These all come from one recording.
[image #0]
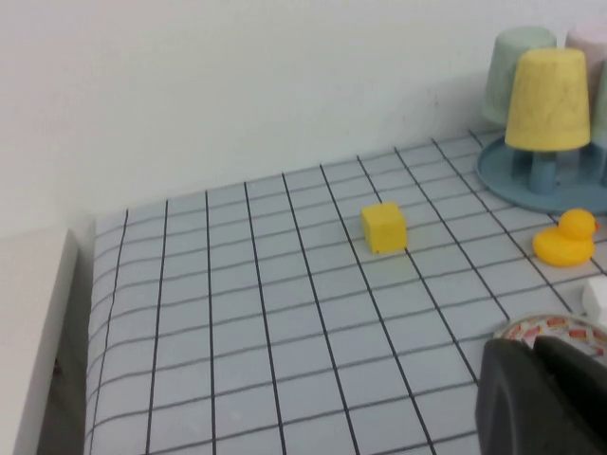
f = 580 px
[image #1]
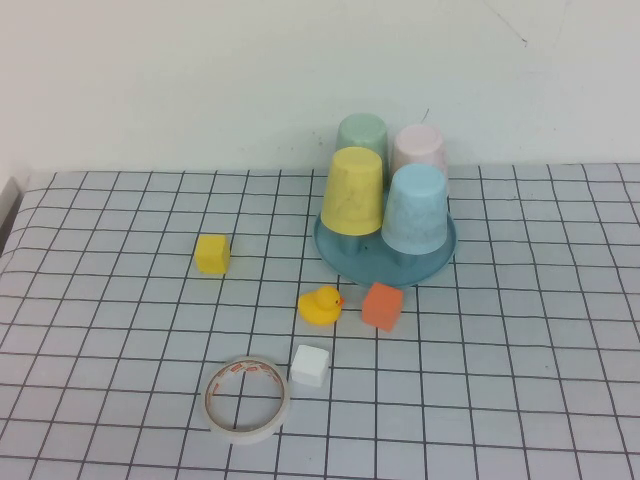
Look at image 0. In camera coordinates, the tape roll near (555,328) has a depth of 0.44 metres.
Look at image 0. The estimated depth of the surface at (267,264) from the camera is 0.56 metres.
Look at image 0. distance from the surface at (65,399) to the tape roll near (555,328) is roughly 0.55 metres
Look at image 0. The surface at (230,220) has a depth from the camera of 0.64 metres.
